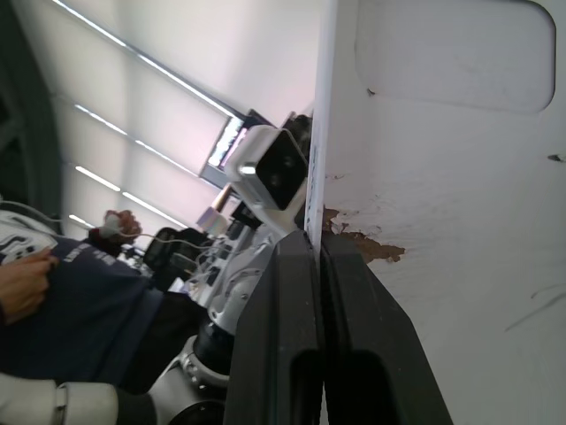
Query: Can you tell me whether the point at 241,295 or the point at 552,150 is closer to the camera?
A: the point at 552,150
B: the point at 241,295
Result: A
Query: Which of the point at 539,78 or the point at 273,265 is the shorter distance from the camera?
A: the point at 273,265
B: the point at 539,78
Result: A
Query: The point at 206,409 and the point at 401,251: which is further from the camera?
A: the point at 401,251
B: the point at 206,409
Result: B
